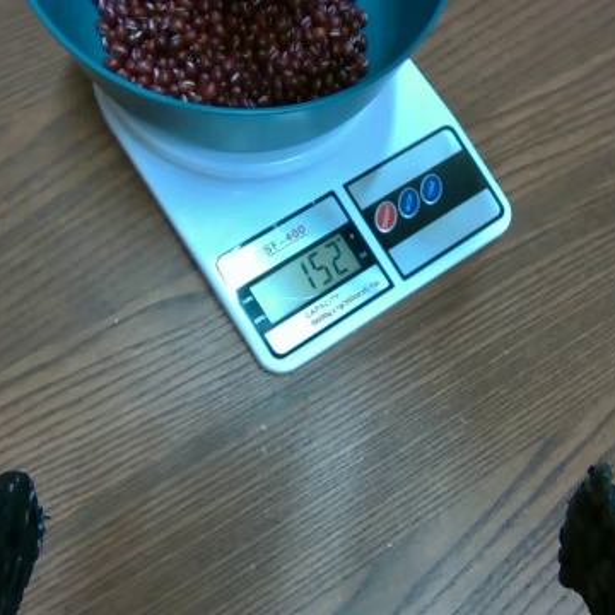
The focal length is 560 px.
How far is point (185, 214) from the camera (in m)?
0.261
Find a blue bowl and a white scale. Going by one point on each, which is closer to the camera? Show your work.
Blue bowl: at (226, 128), depth ≈ 20.3 cm
White scale: at (323, 224), depth ≈ 26.8 cm
Depths: 20.3 < 26.8
Closer to the camera: blue bowl
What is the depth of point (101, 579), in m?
0.241
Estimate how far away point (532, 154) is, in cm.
31.2
